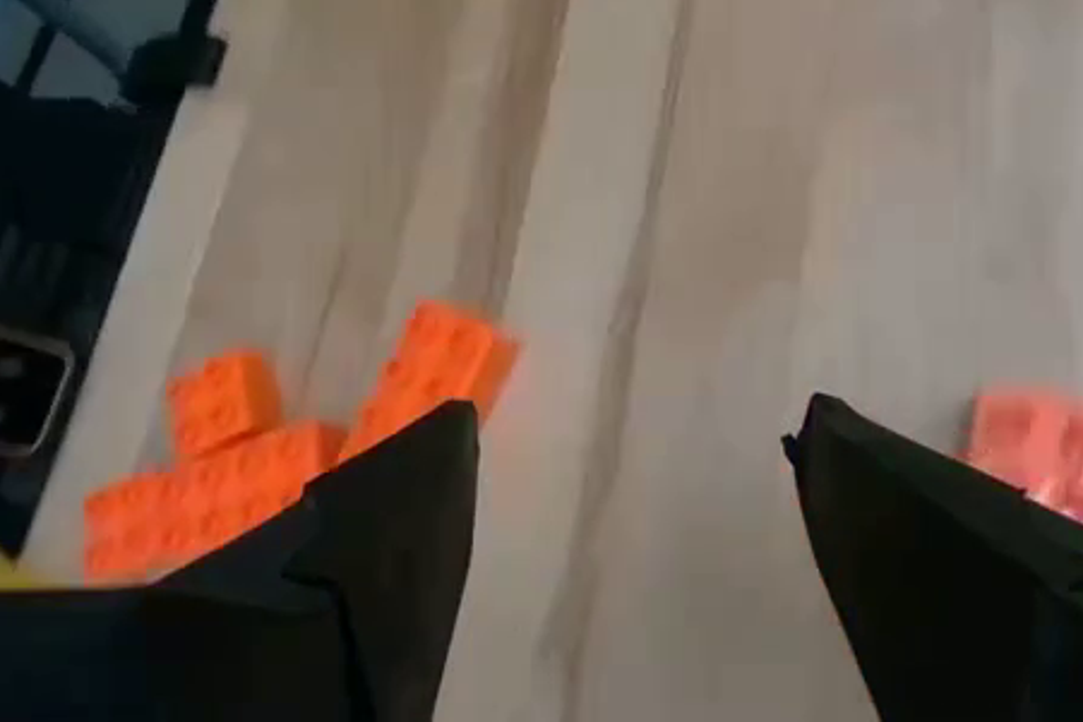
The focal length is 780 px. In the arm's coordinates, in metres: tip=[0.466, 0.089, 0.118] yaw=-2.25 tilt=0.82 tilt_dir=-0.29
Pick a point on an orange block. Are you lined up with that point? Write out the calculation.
Orange block: at (224, 399)
Going straight down, the gripper lands at: (772, 513)
Error right in the image ~ -0.172 m
Error up in the image ~ 0.041 m
Image right, in the arm's axes = (cos(yaw), sin(yaw)) = (cos(-2.25), sin(-2.25)) = (-0.628, -0.778)
Image up, in the arm's axes = (-sin(yaw), cos(yaw)) = (0.778, -0.628)
Move = error right * image right + error up * image up = -0.172 * (-0.628, -0.778) + 0.041 * (0.778, -0.628) = (0.140, 0.108) m
Target = tip + move = (0.466, 0.089) + (0.140, 0.108) = (0.606, 0.197) m
Length of the move = sqrt(0.140**2 + 0.108**2) = 0.177 m
Lined up (within 0.02 m)? 0.177 >= 0.02, so no
